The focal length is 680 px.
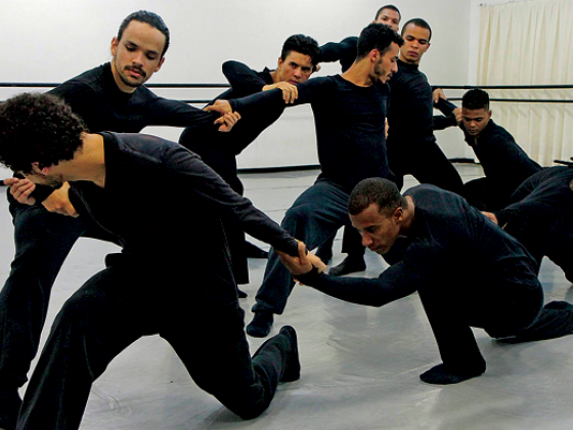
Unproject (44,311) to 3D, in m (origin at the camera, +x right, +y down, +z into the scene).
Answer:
(-0.81, 0.32, 2.25)

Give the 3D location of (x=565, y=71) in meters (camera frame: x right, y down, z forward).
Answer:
(3.52, -1.82, 8.59)

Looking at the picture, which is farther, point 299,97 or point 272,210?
point 272,210

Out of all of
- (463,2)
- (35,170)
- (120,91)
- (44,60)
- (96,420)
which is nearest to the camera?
(35,170)

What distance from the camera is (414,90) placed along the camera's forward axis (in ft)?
14.8

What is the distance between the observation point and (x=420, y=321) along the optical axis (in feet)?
10.5

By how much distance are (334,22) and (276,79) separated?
18.5 ft

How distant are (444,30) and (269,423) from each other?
28.3 ft

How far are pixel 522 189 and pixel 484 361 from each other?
1449 millimetres

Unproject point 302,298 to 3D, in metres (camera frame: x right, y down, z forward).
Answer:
(0.08, 0.44, 3.61)

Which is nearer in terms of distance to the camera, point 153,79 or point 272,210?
point 272,210

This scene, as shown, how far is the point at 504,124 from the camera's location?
9458 mm

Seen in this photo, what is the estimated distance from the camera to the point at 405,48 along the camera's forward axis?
178 inches

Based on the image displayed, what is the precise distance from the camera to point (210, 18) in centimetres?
826

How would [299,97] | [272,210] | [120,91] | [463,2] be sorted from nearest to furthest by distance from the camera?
[120,91]
[299,97]
[272,210]
[463,2]

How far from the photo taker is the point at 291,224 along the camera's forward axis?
10.3ft

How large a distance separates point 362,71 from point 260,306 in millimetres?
1354

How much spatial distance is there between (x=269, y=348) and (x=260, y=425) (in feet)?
1.04

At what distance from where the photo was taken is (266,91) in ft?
10.9

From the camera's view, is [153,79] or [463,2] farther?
[463,2]

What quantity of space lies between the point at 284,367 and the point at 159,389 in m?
0.46

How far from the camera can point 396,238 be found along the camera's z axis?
236 centimetres

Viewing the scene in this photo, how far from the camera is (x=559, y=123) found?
8.74 meters
